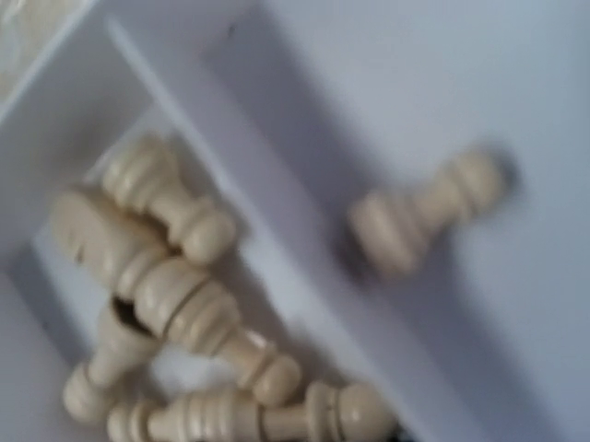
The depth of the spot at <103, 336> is 9.5 cm.
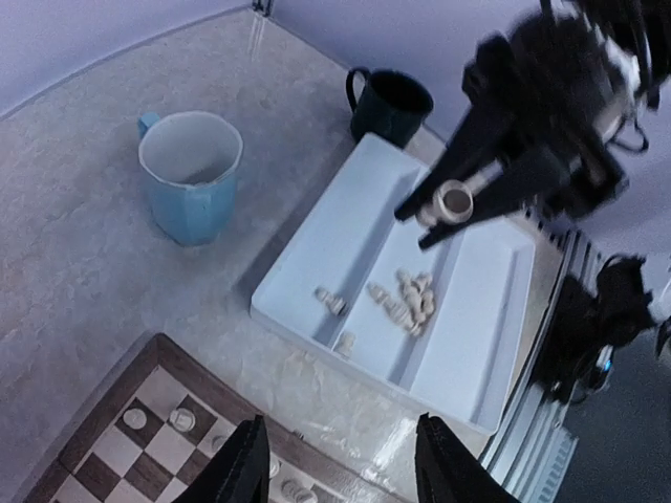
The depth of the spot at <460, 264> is 43.2 cm.
